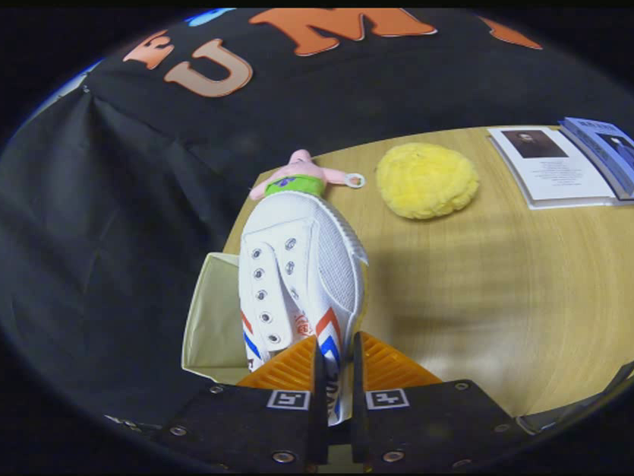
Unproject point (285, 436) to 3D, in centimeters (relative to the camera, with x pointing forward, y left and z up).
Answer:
(5.2, 0.9, -5.8)

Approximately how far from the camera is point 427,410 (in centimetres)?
5.8

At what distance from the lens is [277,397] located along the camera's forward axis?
7.1cm

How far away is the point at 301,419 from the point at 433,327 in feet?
0.803

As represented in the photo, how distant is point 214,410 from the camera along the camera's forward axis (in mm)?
60

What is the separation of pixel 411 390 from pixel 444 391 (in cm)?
1.4

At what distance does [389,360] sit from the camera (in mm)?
101

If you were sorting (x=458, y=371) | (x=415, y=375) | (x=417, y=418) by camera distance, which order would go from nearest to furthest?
(x=417, y=418) → (x=415, y=375) → (x=458, y=371)

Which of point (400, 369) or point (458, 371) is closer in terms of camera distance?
point (400, 369)

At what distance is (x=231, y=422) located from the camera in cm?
5.6

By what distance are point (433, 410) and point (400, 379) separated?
0.091 feet

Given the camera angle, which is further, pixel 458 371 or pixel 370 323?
pixel 370 323

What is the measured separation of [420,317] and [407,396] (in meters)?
0.221

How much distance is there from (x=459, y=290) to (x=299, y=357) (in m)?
0.237

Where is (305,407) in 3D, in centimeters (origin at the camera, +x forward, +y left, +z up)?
(6.6, 0.3, -5.7)

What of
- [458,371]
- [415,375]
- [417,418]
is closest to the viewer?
[417,418]

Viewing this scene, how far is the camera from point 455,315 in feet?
0.798

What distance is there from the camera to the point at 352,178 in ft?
1.362

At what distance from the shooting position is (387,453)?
1.69 inches

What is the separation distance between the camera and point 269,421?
0.191 ft

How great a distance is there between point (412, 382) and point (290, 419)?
54 mm

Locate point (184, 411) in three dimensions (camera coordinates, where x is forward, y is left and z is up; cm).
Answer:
(5.7, 4.6, -5.8)

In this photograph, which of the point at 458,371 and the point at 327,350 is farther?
the point at 458,371
